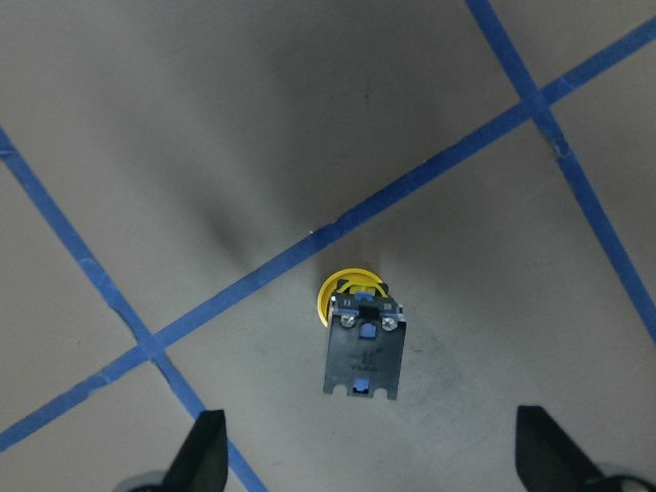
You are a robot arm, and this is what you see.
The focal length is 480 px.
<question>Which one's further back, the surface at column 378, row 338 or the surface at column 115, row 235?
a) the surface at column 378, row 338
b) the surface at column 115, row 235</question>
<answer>b</answer>
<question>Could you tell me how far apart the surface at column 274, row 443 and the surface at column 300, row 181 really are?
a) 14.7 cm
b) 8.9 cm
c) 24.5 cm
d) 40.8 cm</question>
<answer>a</answer>
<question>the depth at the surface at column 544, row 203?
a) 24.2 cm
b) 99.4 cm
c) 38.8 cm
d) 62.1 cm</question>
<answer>a</answer>
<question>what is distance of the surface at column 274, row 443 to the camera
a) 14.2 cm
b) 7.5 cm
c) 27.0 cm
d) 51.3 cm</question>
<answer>c</answer>
